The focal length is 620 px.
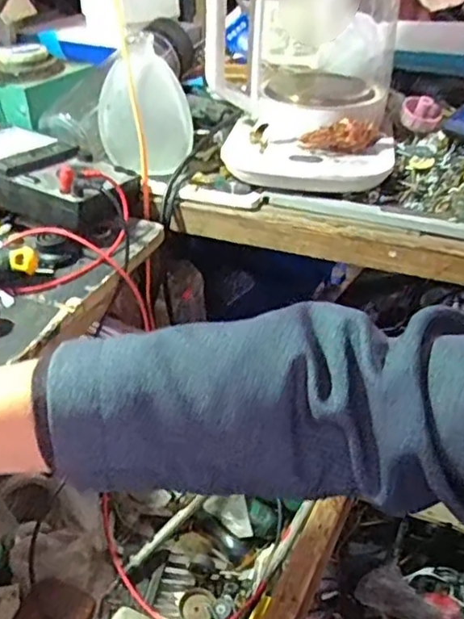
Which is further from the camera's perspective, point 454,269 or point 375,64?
point 375,64

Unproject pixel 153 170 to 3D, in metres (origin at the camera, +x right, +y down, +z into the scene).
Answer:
(-0.084, -0.148, 0.678)

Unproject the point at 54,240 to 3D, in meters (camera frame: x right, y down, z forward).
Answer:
(-0.157, -0.061, 0.557)

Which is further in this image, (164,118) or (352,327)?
(164,118)

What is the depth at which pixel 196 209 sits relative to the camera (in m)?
0.629

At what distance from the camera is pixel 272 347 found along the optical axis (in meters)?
0.313

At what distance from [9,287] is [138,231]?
0.138m

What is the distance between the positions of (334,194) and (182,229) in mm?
157

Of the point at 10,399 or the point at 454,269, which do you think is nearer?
the point at 10,399

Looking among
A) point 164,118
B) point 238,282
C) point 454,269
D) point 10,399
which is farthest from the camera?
point 238,282

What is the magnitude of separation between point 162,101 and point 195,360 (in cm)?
40.5

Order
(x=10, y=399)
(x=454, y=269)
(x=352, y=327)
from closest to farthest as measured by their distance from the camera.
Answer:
(x=10, y=399)
(x=352, y=327)
(x=454, y=269)

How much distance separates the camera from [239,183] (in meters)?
0.622

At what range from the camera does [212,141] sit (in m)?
0.746

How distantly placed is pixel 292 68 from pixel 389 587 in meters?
0.709

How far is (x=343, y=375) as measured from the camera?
1.017 feet

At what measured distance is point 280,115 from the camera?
642 mm

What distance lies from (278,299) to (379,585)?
1.476 feet

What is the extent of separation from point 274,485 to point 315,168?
0.358 m

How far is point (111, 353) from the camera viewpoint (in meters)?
0.313

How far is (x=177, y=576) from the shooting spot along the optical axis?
1.709 feet

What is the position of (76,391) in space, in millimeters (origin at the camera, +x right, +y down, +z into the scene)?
(-75, 39, 297)

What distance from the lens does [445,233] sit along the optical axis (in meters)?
0.556
